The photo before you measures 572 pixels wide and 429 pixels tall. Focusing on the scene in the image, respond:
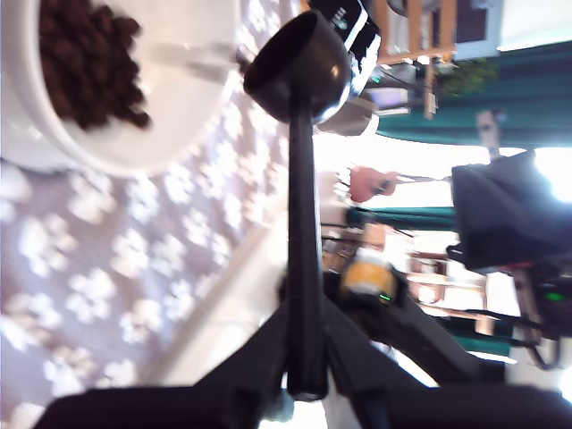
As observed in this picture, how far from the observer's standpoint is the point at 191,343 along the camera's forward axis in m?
0.340

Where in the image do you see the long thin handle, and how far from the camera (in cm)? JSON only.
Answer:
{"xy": [304, 224], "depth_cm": 12.1}

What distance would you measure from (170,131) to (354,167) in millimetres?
3688

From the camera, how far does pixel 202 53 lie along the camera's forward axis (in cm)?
23.7

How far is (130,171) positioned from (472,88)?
3.585m

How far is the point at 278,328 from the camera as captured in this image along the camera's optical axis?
4.14 inches

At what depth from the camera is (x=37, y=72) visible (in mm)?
144

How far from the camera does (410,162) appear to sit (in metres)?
3.792

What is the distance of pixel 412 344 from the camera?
0.461 m

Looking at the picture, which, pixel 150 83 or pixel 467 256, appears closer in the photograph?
pixel 150 83

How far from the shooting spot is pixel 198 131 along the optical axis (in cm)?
24.2

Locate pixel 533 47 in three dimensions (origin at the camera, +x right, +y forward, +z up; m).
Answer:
(1.773, 2.984, 1.264)

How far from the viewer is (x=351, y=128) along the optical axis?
3089mm

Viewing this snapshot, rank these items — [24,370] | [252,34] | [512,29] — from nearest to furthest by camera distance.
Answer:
1. [24,370]
2. [252,34]
3. [512,29]

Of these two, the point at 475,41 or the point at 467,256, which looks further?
the point at 475,41

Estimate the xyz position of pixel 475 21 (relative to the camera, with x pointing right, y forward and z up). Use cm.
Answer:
(97.6, 216.0, 105.5)

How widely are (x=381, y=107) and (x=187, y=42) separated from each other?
10.912ft

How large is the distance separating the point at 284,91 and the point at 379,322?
1.079 feet
